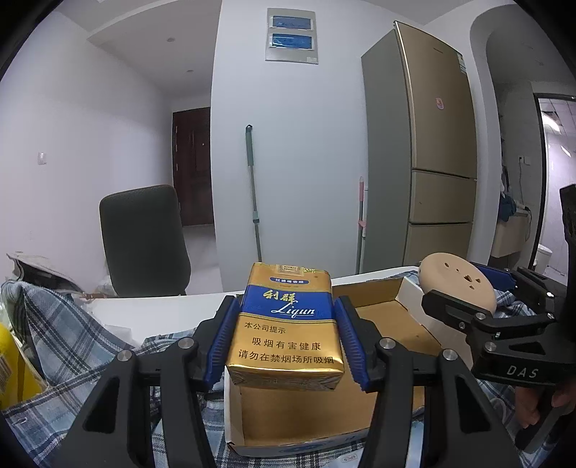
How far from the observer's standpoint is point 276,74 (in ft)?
3.419

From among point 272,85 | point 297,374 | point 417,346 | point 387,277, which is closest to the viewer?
point 297,374

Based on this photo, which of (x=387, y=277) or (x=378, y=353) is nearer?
(x=378, y=353)

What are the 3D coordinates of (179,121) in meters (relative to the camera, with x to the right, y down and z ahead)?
(-1.914, -2.164, 3.163)

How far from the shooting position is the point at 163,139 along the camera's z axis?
293.7 centimetres

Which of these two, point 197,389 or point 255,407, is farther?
point 255,407

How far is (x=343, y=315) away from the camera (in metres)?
0.100

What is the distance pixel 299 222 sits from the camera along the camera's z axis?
1341 mm

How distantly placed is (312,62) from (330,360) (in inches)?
59.72

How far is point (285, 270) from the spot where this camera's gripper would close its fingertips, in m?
0.026

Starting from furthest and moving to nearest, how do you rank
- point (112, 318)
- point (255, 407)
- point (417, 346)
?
point (112, 318), point (417, 346), point (255, 407)

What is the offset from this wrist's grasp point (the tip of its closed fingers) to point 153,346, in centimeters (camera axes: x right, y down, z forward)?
(-12.4, 6.1, 3.1)

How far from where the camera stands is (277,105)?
1.111 meters

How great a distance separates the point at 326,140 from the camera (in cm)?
121.0

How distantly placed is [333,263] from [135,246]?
1.168m

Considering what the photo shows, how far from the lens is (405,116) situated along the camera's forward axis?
2.623 feet

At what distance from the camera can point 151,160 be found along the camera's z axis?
2617mm

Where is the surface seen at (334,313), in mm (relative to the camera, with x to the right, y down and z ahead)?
(26, 39, 116)

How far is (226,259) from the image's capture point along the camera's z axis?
1348mm

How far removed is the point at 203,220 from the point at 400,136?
3.514m

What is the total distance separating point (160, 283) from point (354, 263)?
1.202 meters

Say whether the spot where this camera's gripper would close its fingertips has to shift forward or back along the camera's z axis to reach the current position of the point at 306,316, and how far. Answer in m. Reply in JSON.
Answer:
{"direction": "back", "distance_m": 0.019}

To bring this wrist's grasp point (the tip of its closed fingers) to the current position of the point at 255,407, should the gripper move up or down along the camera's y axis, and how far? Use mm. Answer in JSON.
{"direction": "down", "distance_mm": 105}

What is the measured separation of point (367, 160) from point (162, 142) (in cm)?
322.0

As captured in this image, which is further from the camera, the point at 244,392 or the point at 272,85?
the point at 272,85

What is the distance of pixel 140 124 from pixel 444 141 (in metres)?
3.187

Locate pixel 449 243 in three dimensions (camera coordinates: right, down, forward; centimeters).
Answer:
(88.1, 0.1, 97.1)
